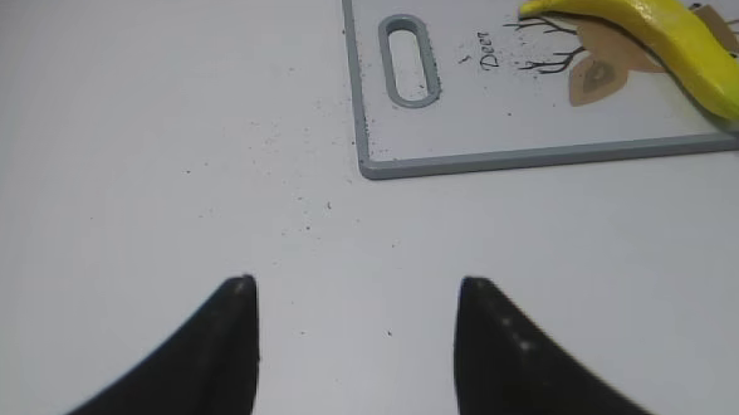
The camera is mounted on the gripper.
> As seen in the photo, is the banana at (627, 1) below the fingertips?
No.
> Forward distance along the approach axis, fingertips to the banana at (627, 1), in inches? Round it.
About 15 in.
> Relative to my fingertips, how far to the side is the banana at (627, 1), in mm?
Right 211 mm.
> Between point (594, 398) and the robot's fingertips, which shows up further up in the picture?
The robot's fingertips.
